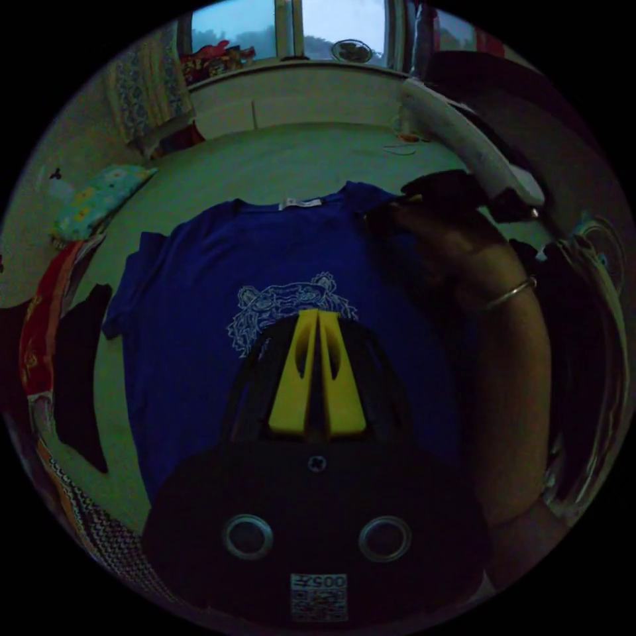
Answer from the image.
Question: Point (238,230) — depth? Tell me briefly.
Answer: Approximately 0.397 metres.

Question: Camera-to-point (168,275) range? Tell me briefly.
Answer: Roughly 0.339 metres from the viewpoint.

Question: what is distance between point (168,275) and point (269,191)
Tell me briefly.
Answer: The distance is about 0.375 metres.

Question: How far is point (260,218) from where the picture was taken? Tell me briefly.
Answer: Maybe 0.412 metres.

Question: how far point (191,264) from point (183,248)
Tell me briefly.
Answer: It comes to 0.076 metres.

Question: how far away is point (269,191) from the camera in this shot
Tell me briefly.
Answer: Roughly 0.472 metres.

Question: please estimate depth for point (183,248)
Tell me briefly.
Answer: It's 0.375 metres away.

